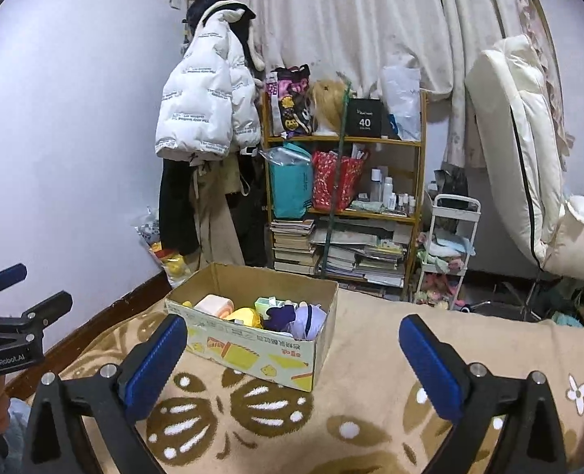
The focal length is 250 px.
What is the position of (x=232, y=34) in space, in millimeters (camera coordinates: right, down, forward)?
(-265, -903, 834)

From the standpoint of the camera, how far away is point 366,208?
1074 millimetres

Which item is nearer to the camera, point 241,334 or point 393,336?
point 241,334

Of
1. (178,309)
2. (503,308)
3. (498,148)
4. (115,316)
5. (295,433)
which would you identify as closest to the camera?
(295,433)

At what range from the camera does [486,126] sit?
721 mm

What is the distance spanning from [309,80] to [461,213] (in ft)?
2.890

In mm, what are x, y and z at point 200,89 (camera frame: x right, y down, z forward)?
(-330, -535, 757)

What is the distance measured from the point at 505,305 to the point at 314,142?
1.159 m

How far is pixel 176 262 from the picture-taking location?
3.793 ft

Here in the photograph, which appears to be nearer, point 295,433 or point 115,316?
point 295,433

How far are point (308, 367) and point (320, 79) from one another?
4.006ft

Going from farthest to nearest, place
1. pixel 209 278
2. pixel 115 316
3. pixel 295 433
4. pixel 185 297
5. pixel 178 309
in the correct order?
pixel 115 316 → pixel 209 278 → pixel 185 297 → pixel 178 309 → pixel 295 433

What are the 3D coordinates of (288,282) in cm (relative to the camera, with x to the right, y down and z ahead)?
(-0.5, 7.7, 42.4)

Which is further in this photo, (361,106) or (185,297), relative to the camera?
(361,106)

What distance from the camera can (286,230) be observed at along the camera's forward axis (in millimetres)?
1174

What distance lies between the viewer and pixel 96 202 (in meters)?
0.904

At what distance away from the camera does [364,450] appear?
8.71 inches

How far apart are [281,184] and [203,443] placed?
969 mm

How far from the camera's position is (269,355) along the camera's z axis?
0.302 m

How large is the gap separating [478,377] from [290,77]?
1.108m

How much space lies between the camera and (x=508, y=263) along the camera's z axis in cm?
106.3

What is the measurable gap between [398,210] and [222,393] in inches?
39.60

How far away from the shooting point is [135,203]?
1.095 meters
